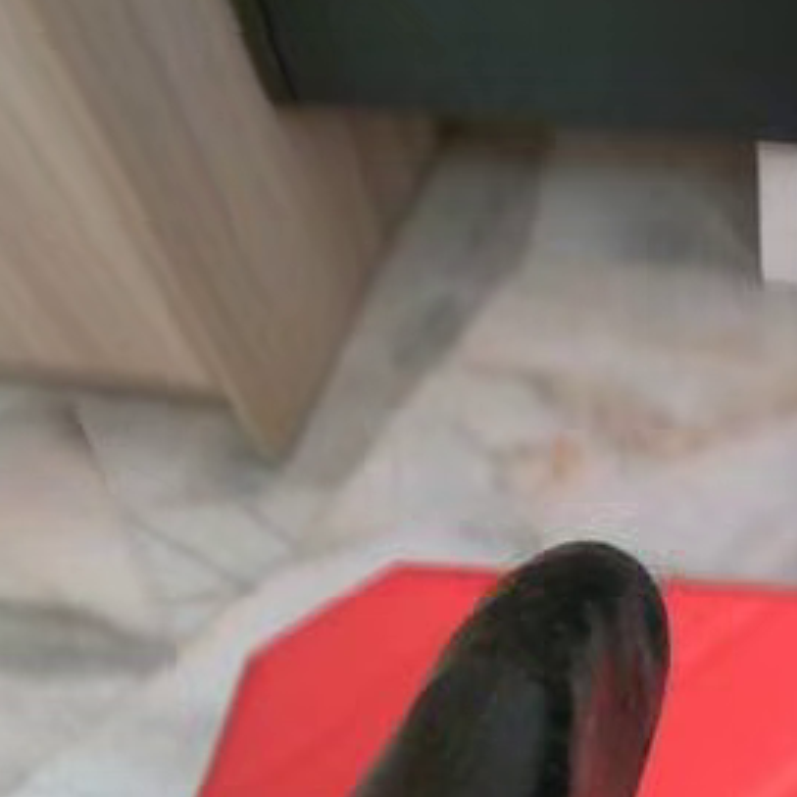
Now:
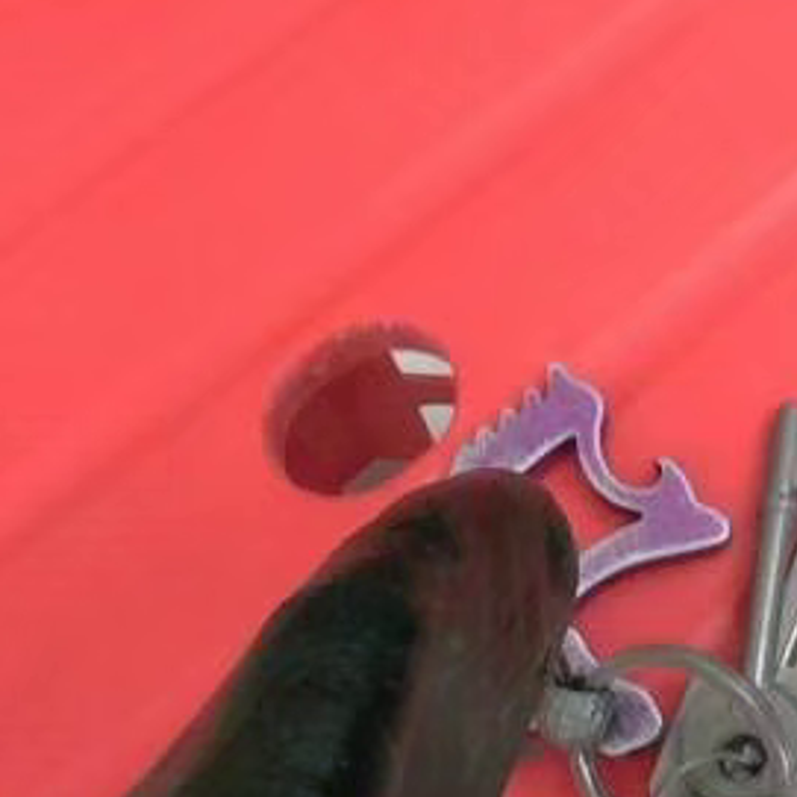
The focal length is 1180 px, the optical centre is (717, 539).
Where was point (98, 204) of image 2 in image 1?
out of view
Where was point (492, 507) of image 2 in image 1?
on the gripper
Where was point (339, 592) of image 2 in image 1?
on the gripper
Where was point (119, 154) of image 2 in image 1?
out of view
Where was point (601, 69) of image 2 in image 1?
out of view
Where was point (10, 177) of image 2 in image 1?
out of view
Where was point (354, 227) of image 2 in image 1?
out of view
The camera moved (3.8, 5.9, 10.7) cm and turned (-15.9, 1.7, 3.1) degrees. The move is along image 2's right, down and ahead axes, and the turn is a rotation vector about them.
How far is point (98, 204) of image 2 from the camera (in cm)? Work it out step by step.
Match in image 1: out of view, so can't triangulate
Depth ≈ 20.1 cm
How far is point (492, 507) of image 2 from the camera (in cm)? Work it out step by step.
Match in image 1: it moves with the camera, so can't triangulate
Depth ≈ 9.3 cm
